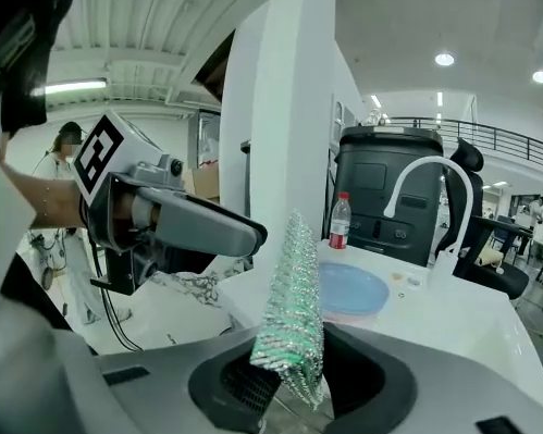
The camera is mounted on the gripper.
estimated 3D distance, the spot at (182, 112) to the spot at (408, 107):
249.9 in.
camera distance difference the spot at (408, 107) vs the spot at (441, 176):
129.8 in.
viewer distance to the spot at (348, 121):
82.0 in.
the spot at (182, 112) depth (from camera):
116.4 in.
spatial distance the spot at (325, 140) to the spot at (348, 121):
79.2 in.
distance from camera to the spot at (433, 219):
20.7 in.
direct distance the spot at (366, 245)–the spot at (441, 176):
19.9 in.
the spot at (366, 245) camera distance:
28.6 in.
